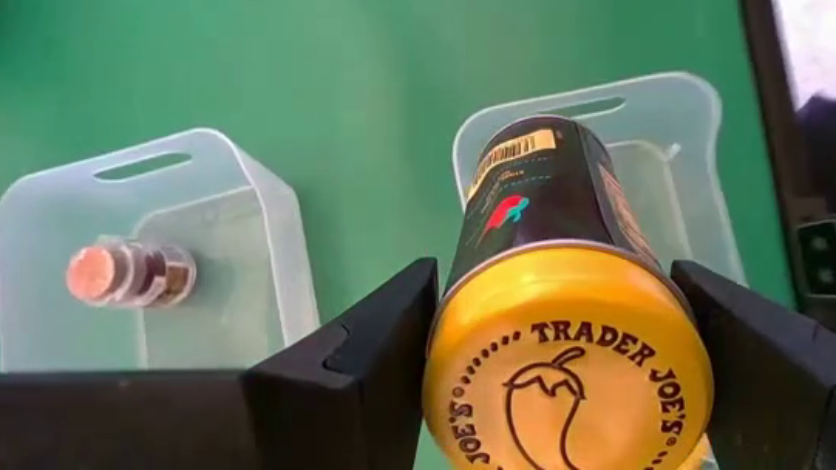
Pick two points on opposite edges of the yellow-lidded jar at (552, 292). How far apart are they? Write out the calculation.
Real size ≈ 3.7 cm
Edge pixels: (447, 292), (682, 292)
Size in the image = 682 - 447 = 235 px
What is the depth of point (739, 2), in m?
0.358
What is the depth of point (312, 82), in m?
0.369
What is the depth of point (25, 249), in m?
0.279
